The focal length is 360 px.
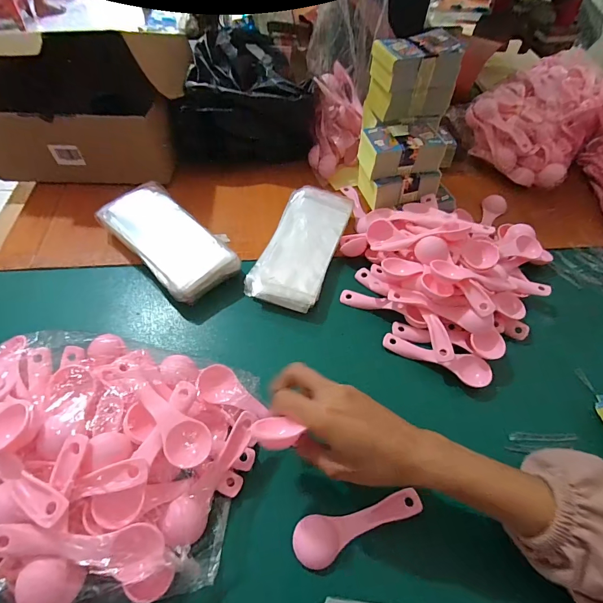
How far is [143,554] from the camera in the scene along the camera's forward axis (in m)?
0.25

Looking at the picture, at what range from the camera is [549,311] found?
1.434 feet

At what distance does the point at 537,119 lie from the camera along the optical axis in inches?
22.07

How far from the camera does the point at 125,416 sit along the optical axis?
11.67 inches

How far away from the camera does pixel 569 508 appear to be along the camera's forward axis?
0.772 feet

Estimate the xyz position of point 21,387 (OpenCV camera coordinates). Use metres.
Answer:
(-0.245, 0.075, 0.316)

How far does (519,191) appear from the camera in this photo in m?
0.58

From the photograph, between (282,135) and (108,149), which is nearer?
(108,149)

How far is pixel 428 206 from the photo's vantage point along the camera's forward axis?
0.47 meters

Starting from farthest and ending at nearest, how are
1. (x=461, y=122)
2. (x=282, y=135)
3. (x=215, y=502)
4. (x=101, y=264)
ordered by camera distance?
(x=461, y=122), (x=282, y=135), (x=101, y=264), (x=215, y=502)

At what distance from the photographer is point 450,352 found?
37.5 centimetres

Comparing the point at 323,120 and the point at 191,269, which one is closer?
the point at 191,269

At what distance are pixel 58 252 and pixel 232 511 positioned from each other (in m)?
0.38

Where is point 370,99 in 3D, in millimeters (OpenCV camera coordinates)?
(93, -275, 491)

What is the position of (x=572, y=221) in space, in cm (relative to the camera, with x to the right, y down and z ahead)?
(40.9, -12.1, 54.3)

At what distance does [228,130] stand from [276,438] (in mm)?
461

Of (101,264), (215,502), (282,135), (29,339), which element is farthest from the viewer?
(282,135)

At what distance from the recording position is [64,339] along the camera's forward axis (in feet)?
1.12

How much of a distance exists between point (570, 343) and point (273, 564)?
38.8 cm

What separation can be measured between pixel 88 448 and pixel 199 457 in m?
0.08

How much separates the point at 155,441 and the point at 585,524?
0.995 ft

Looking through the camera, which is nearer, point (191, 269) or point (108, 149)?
point (191, 269)
